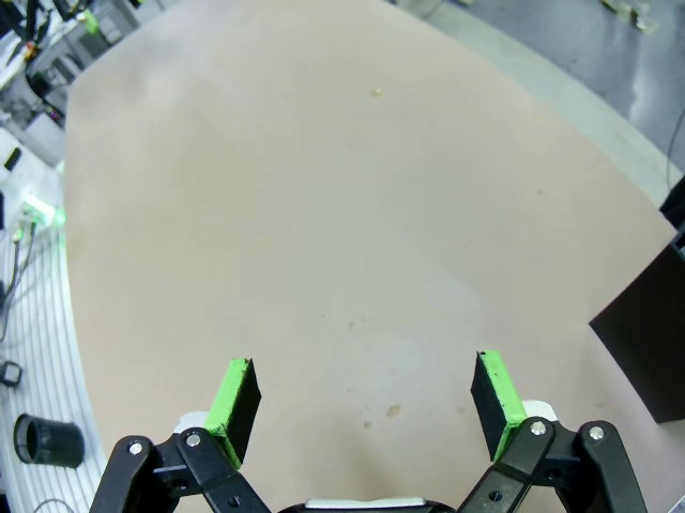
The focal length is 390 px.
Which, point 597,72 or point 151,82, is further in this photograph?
point 597,72

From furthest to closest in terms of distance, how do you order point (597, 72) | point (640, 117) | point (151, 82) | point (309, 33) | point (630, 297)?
1. point (597, 72)
2. point (640, 117)
3. point (151, 82)
4. point (309, 33)
5. point (630, 297)

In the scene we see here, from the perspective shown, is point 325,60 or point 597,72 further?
point 597,72

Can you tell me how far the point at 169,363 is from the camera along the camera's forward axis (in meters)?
0.345

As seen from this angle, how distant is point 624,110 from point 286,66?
1.592m

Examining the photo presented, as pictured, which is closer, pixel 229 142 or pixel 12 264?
pixel 229 142

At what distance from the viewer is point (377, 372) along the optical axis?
0.299 m

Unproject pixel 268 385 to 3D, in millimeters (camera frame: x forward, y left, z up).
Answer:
(315, 63, -102)

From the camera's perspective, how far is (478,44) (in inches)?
63.98

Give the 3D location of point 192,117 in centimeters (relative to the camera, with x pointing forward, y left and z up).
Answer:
(49.4, 21.1, 20.9)

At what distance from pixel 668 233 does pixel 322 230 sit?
341 mm

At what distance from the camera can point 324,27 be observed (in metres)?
0.517

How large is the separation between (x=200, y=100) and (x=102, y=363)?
0.380 meters

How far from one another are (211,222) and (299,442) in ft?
0.800

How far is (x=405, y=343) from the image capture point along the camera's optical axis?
0.995 ft

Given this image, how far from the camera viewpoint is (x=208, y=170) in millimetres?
437

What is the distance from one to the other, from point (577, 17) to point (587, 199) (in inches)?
85.21

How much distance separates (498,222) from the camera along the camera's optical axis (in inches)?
12.84

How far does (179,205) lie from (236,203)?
0.080 m

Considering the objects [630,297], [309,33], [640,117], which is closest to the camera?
[630,297]

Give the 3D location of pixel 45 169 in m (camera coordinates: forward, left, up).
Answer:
(0.672, 0.664, 0.215)

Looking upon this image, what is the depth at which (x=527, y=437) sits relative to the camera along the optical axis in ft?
0.274

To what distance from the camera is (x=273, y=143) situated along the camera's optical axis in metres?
0.428
